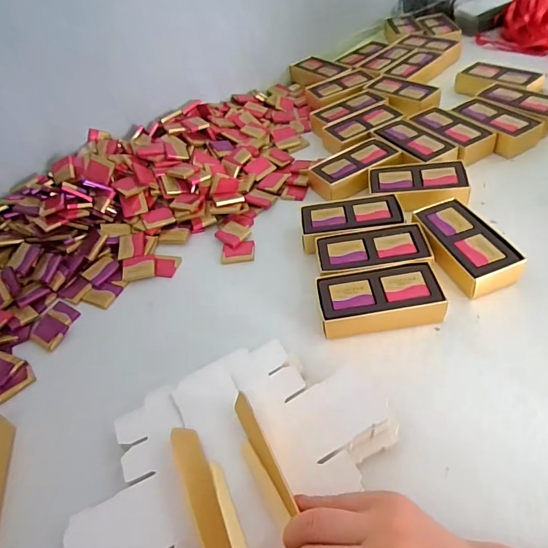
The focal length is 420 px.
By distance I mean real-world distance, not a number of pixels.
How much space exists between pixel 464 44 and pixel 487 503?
31.20 inches

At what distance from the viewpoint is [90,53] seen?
27.20 inches

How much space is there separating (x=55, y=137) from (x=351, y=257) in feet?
1.752

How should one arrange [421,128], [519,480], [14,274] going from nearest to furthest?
1. [519,480]
2. [14,274]
3. [421,128]

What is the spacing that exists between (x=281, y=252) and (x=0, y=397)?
12.92 inches

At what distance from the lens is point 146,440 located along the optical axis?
33.8 cm

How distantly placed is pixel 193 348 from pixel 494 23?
0.854 metres

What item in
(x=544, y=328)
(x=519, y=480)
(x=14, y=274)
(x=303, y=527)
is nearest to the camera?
(x=303, y=527)

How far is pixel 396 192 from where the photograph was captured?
0.495 metres

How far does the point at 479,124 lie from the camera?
56.1 cm

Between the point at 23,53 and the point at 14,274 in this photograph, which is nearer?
the point at 14,274

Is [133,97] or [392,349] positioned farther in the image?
[133,97]

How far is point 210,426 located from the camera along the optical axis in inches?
13.10

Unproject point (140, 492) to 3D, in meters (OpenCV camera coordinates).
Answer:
(-0.100, 0.163, 0.311)

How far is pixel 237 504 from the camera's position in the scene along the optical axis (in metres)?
0.297

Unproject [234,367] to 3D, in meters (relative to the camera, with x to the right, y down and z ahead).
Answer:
(-0.034, 0.082, 0.367)

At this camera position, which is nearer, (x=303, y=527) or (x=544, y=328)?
(x=303, y=527)

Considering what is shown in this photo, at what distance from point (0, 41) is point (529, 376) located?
749 mm

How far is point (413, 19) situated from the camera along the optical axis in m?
0.883

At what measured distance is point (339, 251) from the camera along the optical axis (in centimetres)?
44.3

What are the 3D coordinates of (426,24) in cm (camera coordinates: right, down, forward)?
(31.0, -50.7, 84.6)

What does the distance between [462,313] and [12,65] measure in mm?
672

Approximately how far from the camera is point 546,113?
1.832 ft
